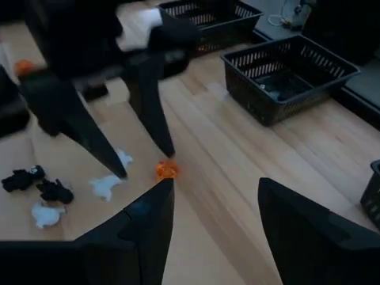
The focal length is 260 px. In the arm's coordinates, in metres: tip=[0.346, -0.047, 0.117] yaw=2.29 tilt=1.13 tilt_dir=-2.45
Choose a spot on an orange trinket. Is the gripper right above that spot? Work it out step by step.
Orange trinket: pixel (166, 168)
Spot straight below the gripper: (195, 280)
Gap right in the image ~ -0.030 m
Gap up in the image ~ 0.105 m
Image right, in the arm's axes = (cos(yaw), sin(yaw)) = (cos(2.29), sin(2.29)) = (-0.659, 0.752)
Image up, in the arm's axes = (-sin(yaw), cos(yaw)) = (-0.752, -0.659)
Move = gap right * image right + gap up * image up = -0.030 * (-0.659, 0.752) + 0.105 * (-0.752, -0.659) = (-0.059, -0.092) m
New position = tip + move = (0.346, -0.047) + (-0.059, -0.092) = (0.287, -0.139) m
Length of the move = sqrt((-0.059)**2 + (-0.092)**2) = 0.109 m
Lined up (within 0.02 m)? 0.109 >= 0.02, so no
